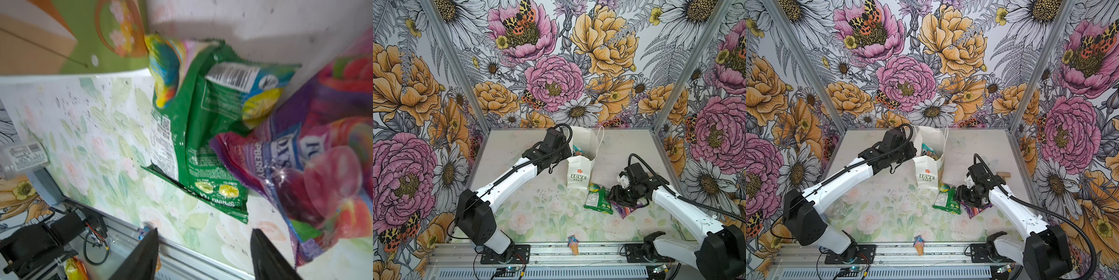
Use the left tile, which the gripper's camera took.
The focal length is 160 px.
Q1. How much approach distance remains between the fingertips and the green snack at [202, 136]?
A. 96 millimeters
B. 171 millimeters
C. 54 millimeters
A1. C

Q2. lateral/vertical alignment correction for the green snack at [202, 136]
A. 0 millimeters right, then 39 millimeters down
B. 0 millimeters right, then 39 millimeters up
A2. B

